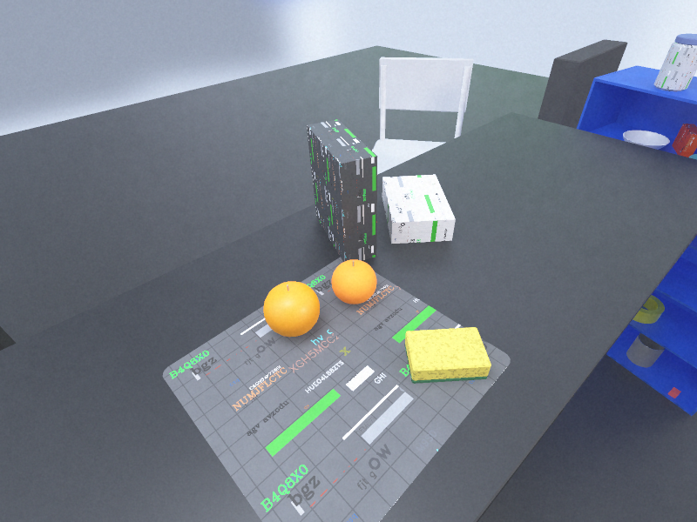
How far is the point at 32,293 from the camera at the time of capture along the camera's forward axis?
1.886 m

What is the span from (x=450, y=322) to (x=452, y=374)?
105 mm

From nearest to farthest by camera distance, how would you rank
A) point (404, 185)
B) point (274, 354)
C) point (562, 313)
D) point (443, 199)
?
point (274, 354) → point (562, 313) → point (443, 199) → point (404, 185)

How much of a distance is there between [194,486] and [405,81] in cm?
182.3

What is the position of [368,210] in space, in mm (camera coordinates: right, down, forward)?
(34, -85, 638)

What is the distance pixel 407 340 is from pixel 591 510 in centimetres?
102.9

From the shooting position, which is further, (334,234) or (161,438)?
(334,234)

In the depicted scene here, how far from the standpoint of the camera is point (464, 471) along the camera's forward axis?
16.57 inches

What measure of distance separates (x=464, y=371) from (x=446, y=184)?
1.756 feet

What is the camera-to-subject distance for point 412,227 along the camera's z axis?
2.344 ft

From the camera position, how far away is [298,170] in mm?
2797

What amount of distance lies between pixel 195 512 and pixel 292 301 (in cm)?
25.8

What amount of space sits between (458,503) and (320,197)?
0.535m

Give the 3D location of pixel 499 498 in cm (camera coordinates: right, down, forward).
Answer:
(44.4, 69.8, 112.4)

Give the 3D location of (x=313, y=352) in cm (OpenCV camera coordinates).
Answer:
(-5.1, 13.2, 55.0)

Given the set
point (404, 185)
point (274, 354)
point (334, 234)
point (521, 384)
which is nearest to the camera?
point (521, 384)

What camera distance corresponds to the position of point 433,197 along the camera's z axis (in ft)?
2.519

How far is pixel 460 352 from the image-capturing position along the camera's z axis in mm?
502

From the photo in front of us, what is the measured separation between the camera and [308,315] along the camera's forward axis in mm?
537

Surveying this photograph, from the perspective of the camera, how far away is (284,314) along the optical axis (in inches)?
20.68

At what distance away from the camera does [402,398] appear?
0.489 m

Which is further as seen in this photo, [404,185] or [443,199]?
[404,185]
